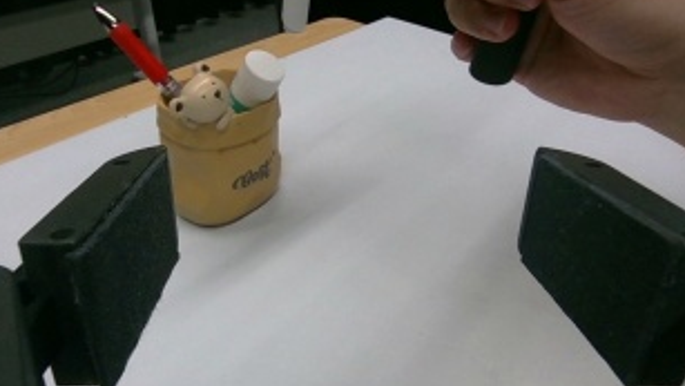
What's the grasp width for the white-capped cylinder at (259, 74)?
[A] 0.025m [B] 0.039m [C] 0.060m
A

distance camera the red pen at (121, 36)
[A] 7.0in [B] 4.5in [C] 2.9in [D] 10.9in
D

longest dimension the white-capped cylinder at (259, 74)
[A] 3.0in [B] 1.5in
B

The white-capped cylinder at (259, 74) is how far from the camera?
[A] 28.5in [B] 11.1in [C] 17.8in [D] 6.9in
B

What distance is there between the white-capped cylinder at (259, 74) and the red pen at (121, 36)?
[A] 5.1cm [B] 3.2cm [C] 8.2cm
C

